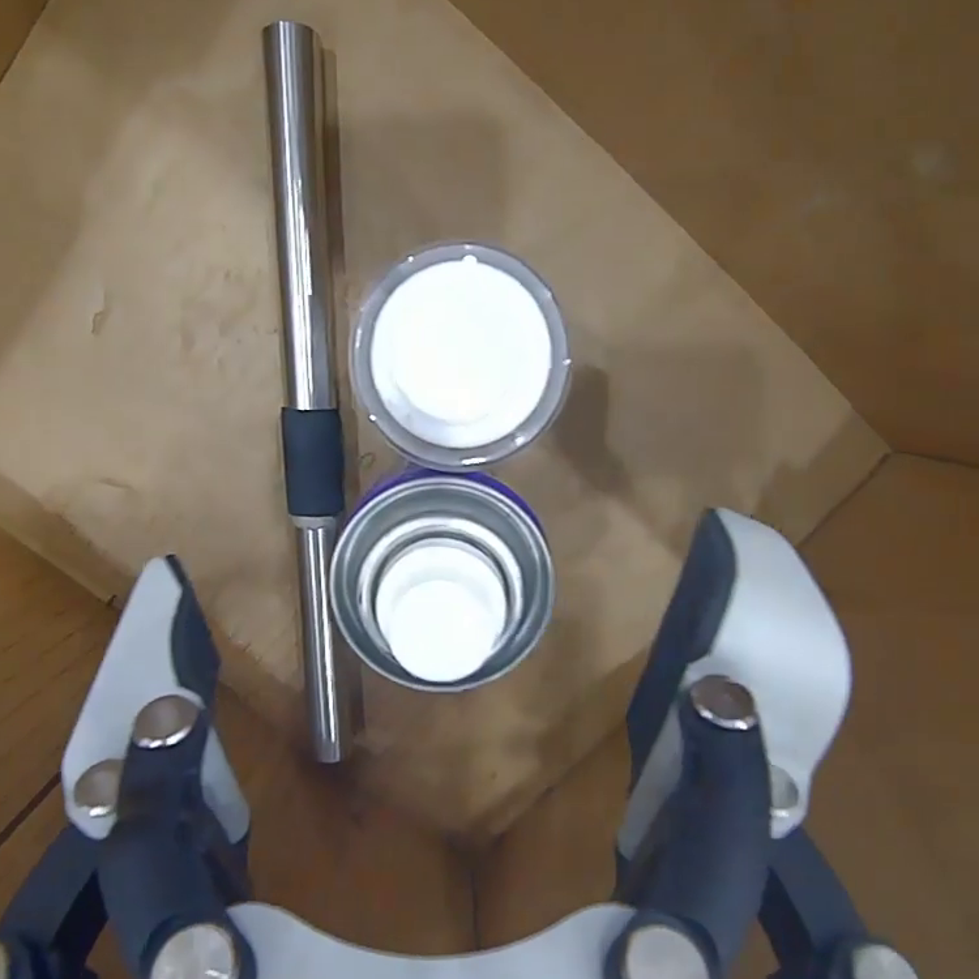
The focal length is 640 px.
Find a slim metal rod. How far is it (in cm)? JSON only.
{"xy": [290, 47], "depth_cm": 17.0}
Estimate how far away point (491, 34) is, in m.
0.172
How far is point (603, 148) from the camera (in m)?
0.183
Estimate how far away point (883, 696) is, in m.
0.146
